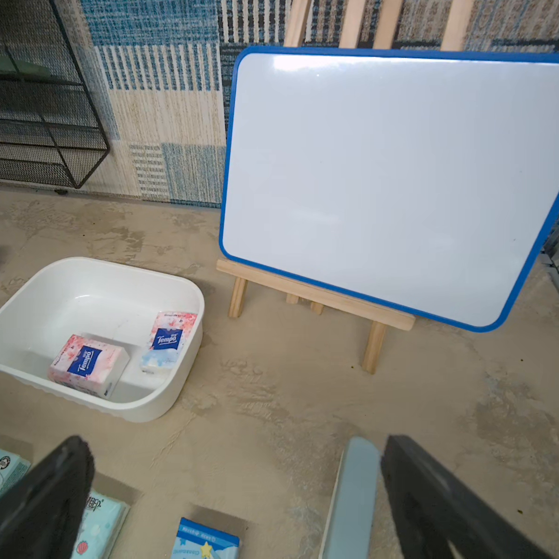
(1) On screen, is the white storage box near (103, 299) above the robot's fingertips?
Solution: yes
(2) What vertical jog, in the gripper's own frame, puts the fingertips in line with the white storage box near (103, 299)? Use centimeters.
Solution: 15 cm down
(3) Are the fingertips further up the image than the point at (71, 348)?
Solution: no
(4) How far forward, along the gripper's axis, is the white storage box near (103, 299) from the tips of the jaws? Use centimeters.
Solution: 34 cm
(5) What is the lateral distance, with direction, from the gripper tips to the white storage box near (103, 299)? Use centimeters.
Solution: 20 cm to the left
